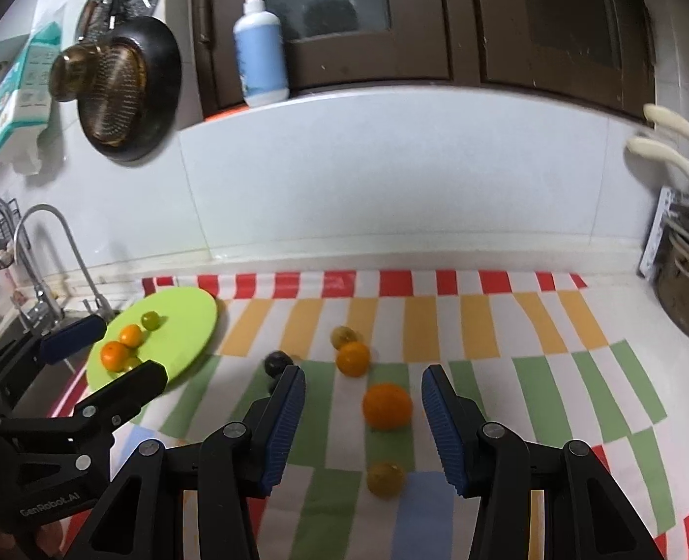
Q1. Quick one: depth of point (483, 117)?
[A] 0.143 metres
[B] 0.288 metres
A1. B

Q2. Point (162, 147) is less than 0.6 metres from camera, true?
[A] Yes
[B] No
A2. A

